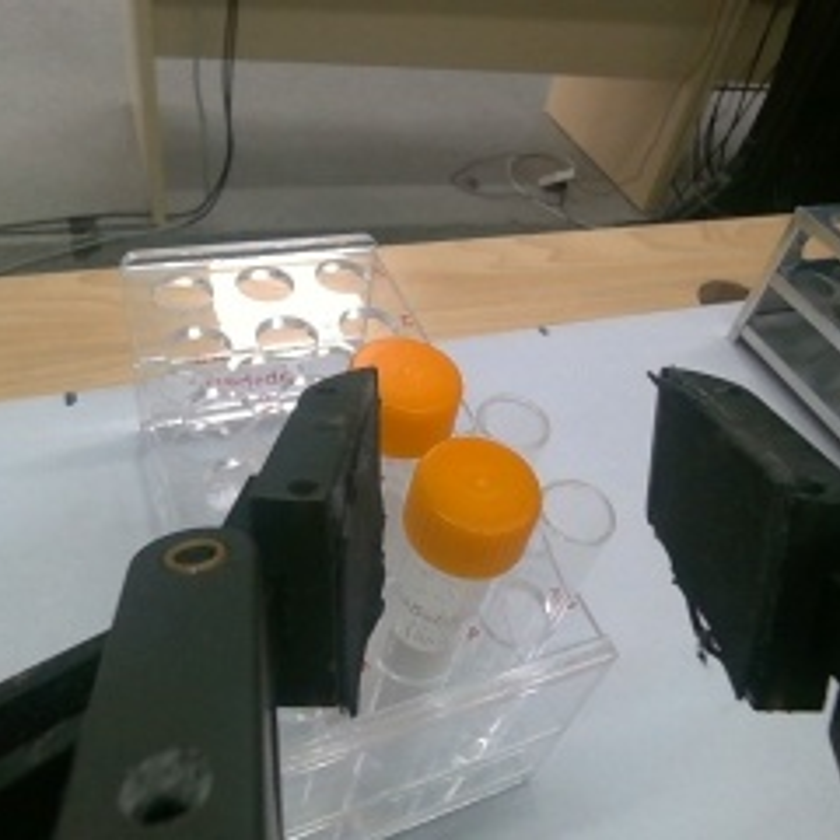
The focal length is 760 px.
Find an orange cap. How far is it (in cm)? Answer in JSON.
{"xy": [474, 498], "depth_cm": 11.6}
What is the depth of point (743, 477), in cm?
8.0
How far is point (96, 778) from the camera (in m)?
0.049
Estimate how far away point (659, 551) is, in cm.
27.1
